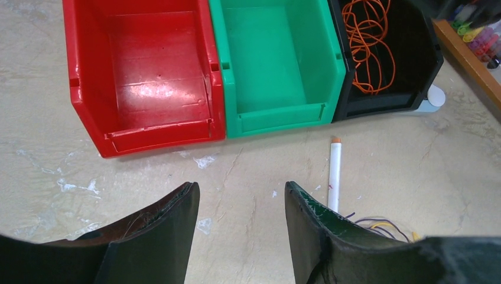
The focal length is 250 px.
Sideways, where's the green bin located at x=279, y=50 compared to the fingertips? -> Should be 40 millimeters right.
What's the straight-line gap from fingertip to the white stick? -> It's 189 millimeters.
Quick check: fingertips to the green bin, along the approach axis, how far? -> Approximately 225 millimeters.
